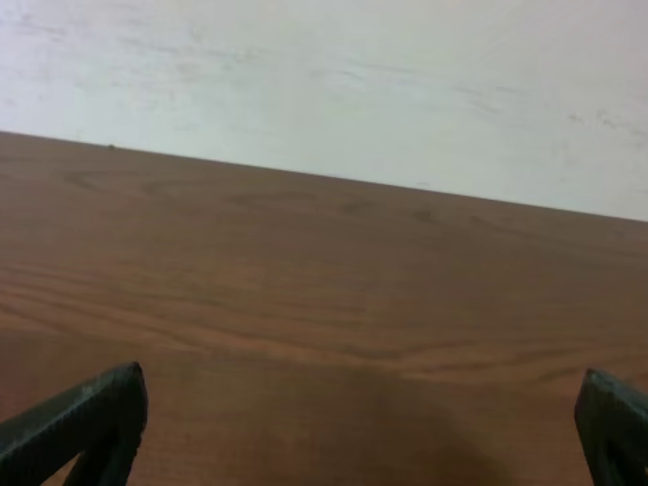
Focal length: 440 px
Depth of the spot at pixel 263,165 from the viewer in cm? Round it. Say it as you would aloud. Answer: Sixty-two centimetres.
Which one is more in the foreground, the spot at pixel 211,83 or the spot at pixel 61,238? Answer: The spot at pixel 61,238.
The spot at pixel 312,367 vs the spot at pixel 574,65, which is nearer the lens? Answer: The spot at pixel 312,367.
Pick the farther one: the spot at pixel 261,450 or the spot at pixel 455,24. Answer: The spot at pixel 455,24.
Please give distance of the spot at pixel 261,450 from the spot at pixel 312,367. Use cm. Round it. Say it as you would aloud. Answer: Seven centimetres.
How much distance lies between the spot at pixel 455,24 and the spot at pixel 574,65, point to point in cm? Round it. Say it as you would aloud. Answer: Sixteen centimetres.
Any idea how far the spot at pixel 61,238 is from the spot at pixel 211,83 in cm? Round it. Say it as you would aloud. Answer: Twenty-six centimetres.
